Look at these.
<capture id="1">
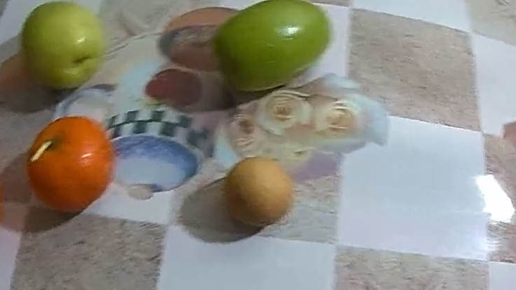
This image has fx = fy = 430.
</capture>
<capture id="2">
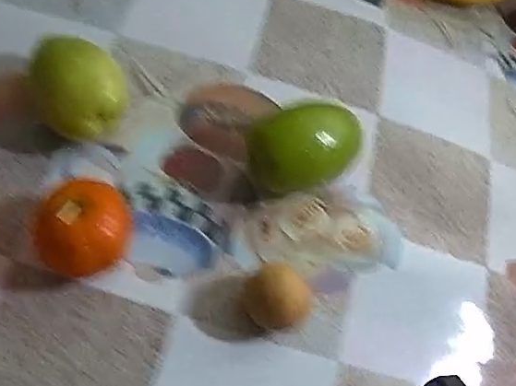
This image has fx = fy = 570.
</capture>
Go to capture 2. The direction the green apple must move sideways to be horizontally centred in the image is right.
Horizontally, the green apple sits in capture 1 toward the left.
